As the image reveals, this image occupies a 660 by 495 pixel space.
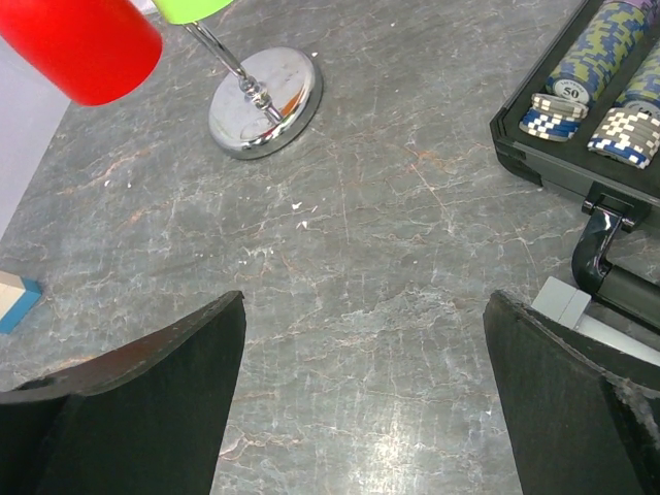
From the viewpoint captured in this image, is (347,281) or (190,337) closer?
(190,337)

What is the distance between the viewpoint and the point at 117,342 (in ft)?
1.62

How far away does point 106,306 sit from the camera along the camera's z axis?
0.52 metres

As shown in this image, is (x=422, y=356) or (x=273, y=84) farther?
(x=273, y=84)

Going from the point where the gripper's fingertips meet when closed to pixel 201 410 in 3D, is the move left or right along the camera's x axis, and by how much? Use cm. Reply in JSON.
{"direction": "left", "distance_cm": 4.3}

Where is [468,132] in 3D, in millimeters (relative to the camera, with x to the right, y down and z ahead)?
(125, -103, 391)

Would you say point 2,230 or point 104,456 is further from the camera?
point 2,230

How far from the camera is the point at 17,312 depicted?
578 mm

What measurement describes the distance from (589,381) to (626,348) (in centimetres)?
22.8

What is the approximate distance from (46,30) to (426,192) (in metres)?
0.29

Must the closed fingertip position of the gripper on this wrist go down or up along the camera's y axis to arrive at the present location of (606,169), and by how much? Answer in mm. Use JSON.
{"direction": "up", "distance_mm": 67}

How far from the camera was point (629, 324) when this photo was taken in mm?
275

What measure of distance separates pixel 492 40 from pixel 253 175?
28.1 centimetres

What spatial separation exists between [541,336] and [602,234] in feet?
0.72

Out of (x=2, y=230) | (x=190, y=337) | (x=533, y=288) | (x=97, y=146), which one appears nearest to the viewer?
(x=190, y=337)

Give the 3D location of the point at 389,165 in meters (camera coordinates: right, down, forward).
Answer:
(0.057, -0.077, 0.418)

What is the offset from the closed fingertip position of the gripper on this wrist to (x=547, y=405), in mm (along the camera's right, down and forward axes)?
(36, 17, -56)

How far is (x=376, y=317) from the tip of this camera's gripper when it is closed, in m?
0.22

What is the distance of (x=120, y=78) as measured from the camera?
327 millimetres

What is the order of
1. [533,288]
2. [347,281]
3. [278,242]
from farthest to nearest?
[278,242] > [347,281] > [533,288]

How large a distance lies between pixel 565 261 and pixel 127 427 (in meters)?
0.31

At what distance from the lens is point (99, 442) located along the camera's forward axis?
72mm

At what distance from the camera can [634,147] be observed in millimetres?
259

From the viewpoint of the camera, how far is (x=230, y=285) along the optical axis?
0.45 meters

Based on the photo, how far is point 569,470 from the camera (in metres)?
0.08

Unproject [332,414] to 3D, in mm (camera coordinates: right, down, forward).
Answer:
(3, 131, 351)

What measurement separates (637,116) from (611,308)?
12.5 cm
